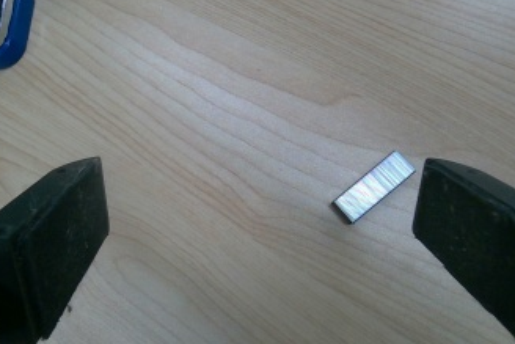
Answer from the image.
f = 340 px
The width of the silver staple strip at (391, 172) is 1.2 centimetres.
